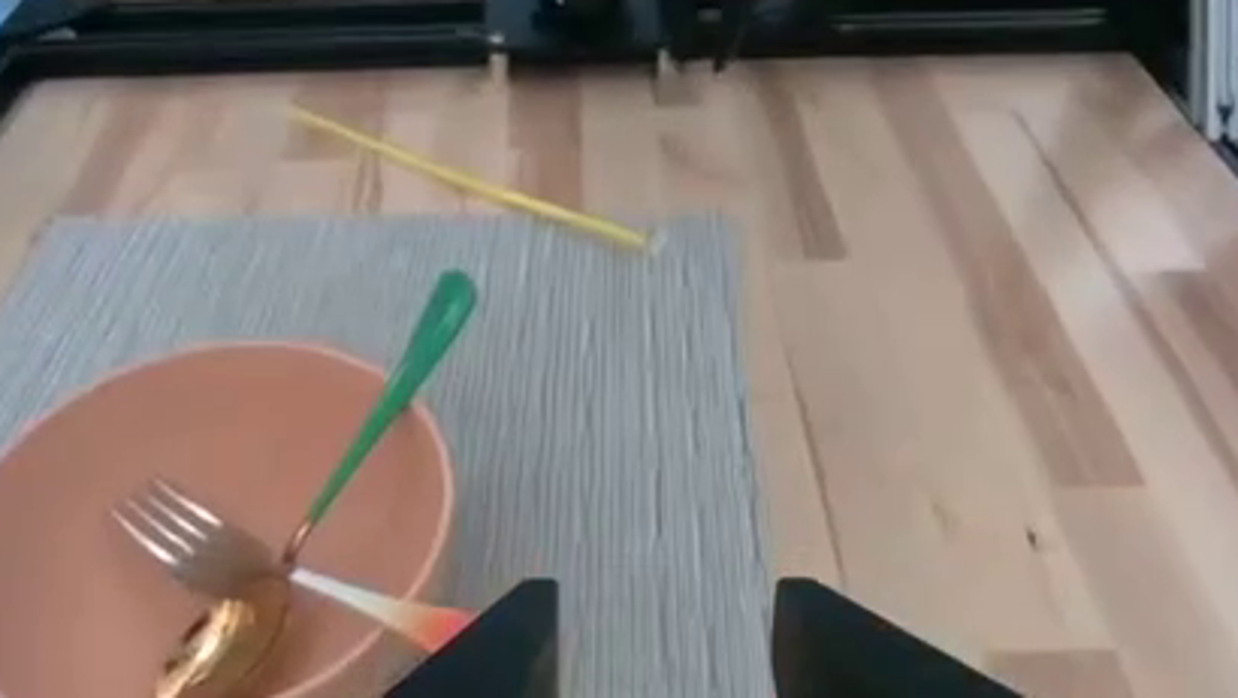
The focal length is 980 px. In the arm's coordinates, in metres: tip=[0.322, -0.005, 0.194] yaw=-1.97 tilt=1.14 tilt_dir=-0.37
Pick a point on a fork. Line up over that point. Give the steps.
Fork: pixel (203, 551)
Spot straight below the gripper: below the picture
Gap right in the picture ≈ -0.150 m
Gap up in the picture ≈ 0.149 m
Picture right, in the arm's axes = (cos(yaw), sin(yaw)) = (cos(-1.97), sin(-1.97)) = (-0.389, -0.921)
Picture up, in the arm's axes = (-sin(yaw), cos(yaw)) = (0.921, -0.389)
Move = gap right × picture right + gap up × picture up = -0.150 × (-0.389, -0.921) + 0.149 × (0.921, -0.389) = (0.196, 0.080) m
Goal = tip + move = (0.322, -0.005) + (0.196, 0.080) = (0.518, 0.075) m
Distance to move = √(0.196² + 0.080²) = 0.212 m
Lined up already (within 0.02 m)? 0.212 ≥ 0.02, so no
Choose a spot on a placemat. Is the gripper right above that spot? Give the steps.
Placemat: pixel (587, 391)
Spot straight below the gripper: below the picture
Gap right in the picture ≈ -0.020 m
Gap up in the picture ≈ 0.262 m
Picture right, in the arm's axes = (cos(yaw), sin(yaw)) = (cos(-1.97), sin(-1.97)) = (-0.389, -0.921)
Picture up, in the arm's axes = (-sin(yaw), cos(yaw)) = (0.921, -0.389)
Move = gap right × picture right + gap up × picture up = -0.020 × (-0.389, -0.921) + 0.262 × (0.921, -0.389) = (0.249, -0.083) m
Goal = tip + move = (0.322, -0.005) + (0.249, -0.083) = (0.571, -0.088) m
Distance to move = √(0.249² + (-0.083)²) = 0.262 m
Lined up (within 0.02 m)? 0.262 ≥ 0.02, so no
